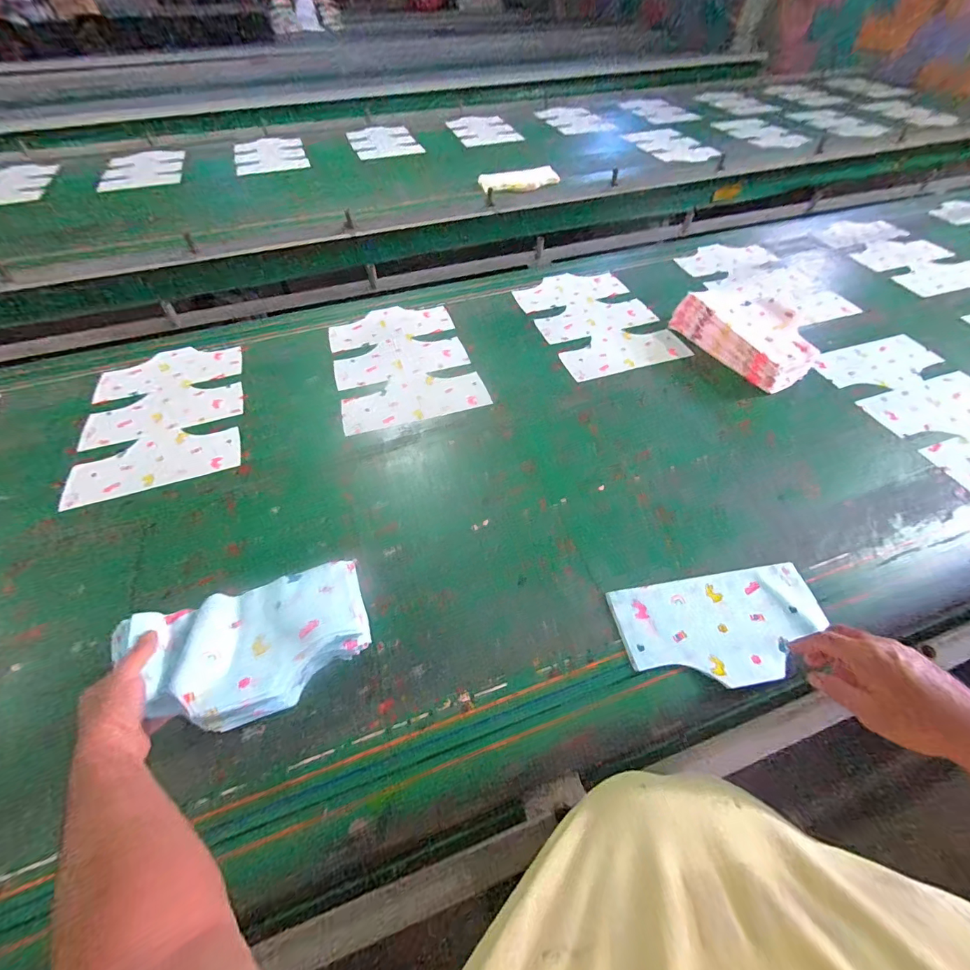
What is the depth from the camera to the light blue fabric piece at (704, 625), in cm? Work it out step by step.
Opposite edges: (624, 649), (826, 616)
Actual span across the view ≈ 30.3 cm
Apparent span = sqrt((826 - 624)^2 + (649 - 616)^2) = 205 px
Focal length ≈ 430 px
Distance = focal length * actual span / apparent span = 430 * 30.3 / 205 = 63.6 cm
